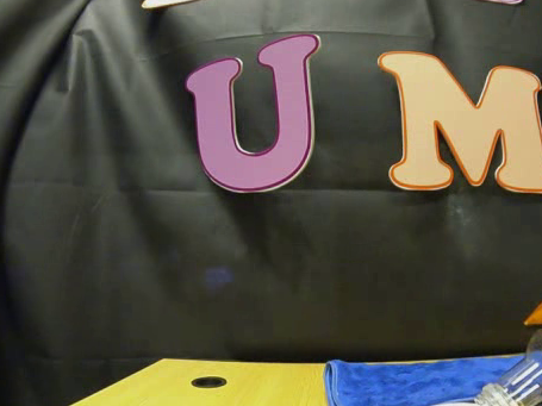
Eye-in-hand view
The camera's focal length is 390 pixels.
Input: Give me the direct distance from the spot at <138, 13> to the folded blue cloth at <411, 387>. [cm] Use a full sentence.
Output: The real-world distance between the spot at <138, 13> and the folded blue cloth at <411, 387> is approximately 101.4 cm.
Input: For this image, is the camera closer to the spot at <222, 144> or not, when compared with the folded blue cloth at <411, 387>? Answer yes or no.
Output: No.
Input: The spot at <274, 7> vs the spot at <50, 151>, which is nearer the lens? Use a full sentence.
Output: When the spot at <274, 7> and the spot at <50, 151> are compared by distance to the camera, the closer is the spot at <50, 151>.
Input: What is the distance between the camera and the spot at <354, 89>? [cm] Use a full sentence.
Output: From the viewpoint of this photo, the spot at <354, 89> is 67.3 cm away.
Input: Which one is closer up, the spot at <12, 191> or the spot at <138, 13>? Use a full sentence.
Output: Of the spot at <138, 13> and the spot at <12, 191>, the one nearer the lens is the spot at <12, 191>.
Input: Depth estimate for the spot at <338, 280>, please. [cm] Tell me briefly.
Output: The spot at <338, 280> sits 62.3 cm from the camera.
